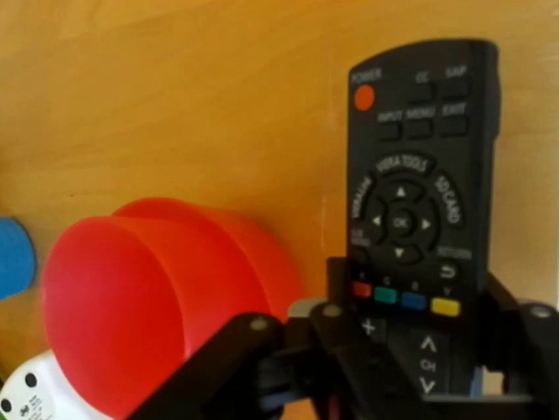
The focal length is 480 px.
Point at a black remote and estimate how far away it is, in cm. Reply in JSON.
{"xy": [423, 88], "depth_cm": 13.1}
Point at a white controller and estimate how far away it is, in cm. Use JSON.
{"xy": [49, 414], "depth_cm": 31.3}
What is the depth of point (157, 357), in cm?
17.7
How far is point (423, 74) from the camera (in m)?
0.132
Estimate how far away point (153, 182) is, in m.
0.273
